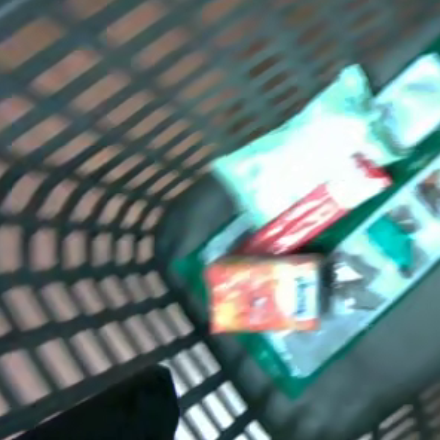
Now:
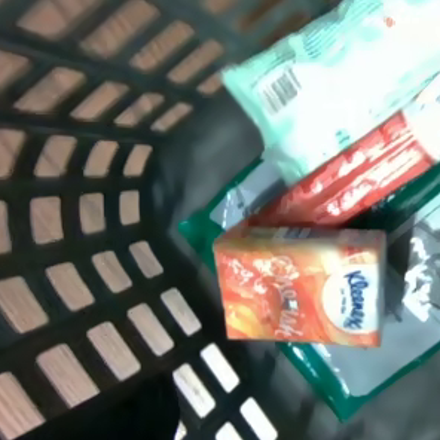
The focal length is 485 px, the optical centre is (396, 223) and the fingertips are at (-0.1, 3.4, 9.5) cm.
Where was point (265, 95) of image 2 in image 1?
[240, 174]
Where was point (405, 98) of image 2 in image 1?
[328, 173]
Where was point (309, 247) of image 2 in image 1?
[272, 262]
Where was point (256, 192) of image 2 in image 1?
[231, 238]
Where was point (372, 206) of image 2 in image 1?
[311, 240]
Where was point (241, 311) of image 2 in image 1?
[224, 309]
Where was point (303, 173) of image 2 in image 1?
[265, 222]
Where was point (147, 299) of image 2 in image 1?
[157, 308]
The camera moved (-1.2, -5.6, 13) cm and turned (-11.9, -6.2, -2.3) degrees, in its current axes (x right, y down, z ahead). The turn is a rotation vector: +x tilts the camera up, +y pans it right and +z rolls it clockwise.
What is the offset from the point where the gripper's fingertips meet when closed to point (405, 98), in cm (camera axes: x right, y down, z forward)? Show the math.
Match in image 1: (328, 173)
Lens distortion: small
With the camera's turn undone = (328, 173) rotated by (11.9, 6.2, 2.3) degrees = (383, 67)
Shift in y = 67 - 98 = -31 px
Pixels from centre = 67 - 223 = -156 px
Depth = (focal length · move down - pixels from centre · move ahead) / shift = (485 · (-5.6) - (-156) · 13) / (-31) = (-2716 - (-2028)) / (-31) = -688 / (-31) = 22.2 cm
Right of the camera = (x - centre x) · depth / focal length = (405 - 396) · 22.2 / 485 = 0.4 cm
Down from the camera = (y - centre y) · depth / focal length = (98 - 223) · 22.2 / 485 = -5.7 cm
Offset = (right, down, depth) - fingertips = (0.4, -5.7, 22.2) - (-0.1, 3.4, 9.5) = (0.5, -9.1, 12.7) cm
Between the fingers? no
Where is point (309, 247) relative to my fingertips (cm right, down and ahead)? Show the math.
Match in image 1: (272, 262)
Lens distortion: small
With the camera's turn undone = (272, 262) rotated by (11.9, 6.2, 2.3) degrees = (327, 157)
Shift in y = 157 - 247 = -90 px
Pixels from centre = 157 - 223 = -66 px
Depth = (focal length · move down - pixels from centre · move ahead) / shift = (485 · (-5.6) - (-66) · 13) / (-90) = (-2716 - (-858)) / (-90) = -1858 / (-90) = 20.6 cm
Right of the camera = (x - centre x) · depth / focal length = (309 - 396) · 20.6 / 485 = -3.7 cm
Down from the camera = (y - centre y) · depth / focal length = (247 - 223) · 20.6 / 485 = 1.0 cm
Offset = (right, down, depth) - fingertips = (-3.7, 1.0, 20.6) - (-0.1, 3.4, 9.5) = (-3.6, -2.4, 11.1) cm
Between the fingers? no
